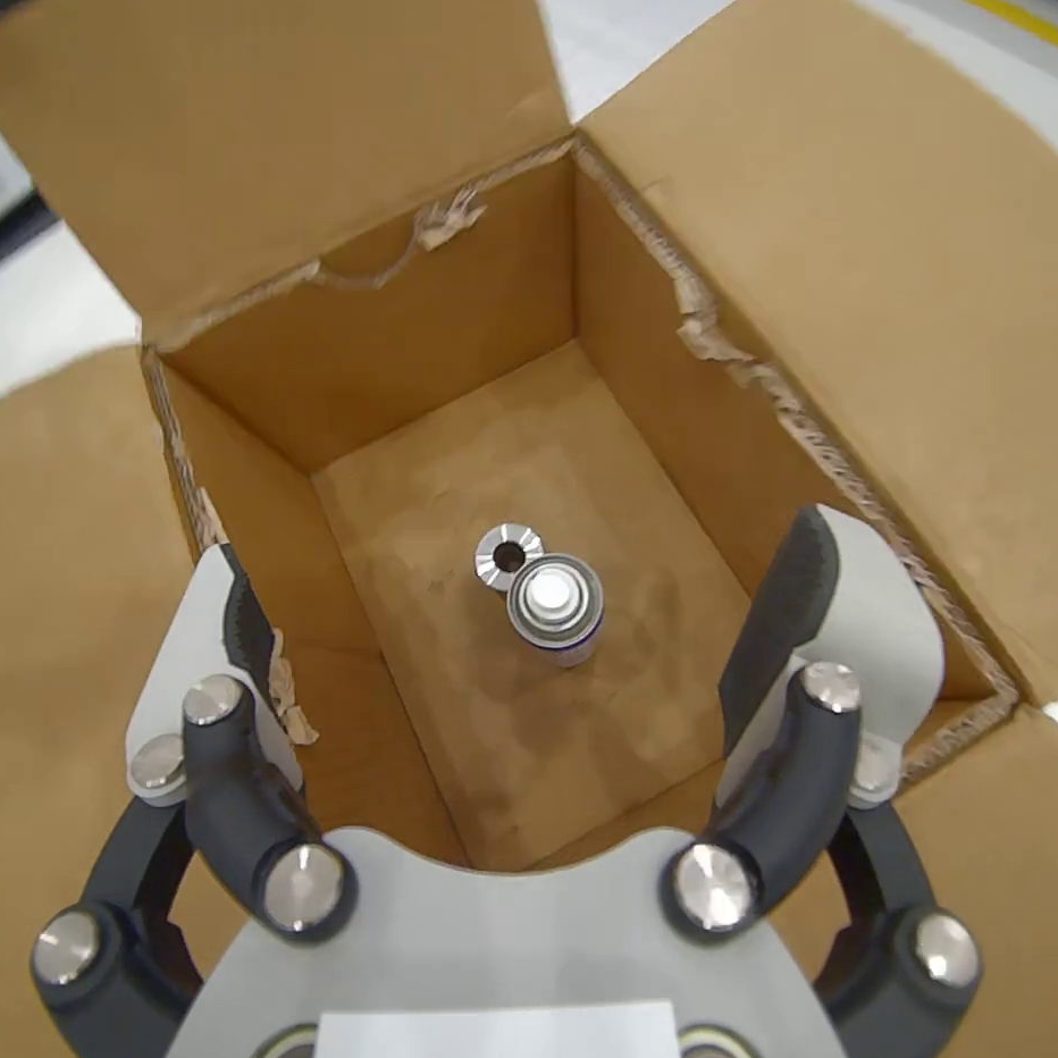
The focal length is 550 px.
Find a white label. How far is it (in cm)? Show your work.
Position in the image: (498, 1041)
Endpoints: (316, 1044), (678, 1044)
Apparent span = 678 - 316 = 362 px
Actual span ~ 3.4 cm
Depth = focal length * actual span / apparent span = 550 * 3.4 / 362 = 5.2 cm
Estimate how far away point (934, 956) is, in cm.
6.2
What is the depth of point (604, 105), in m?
0.257
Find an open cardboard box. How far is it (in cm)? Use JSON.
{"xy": [301, 95], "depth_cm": 21.9}
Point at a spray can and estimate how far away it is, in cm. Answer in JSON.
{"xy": [552, 602], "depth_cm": 23.8}
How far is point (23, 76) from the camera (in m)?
0.186
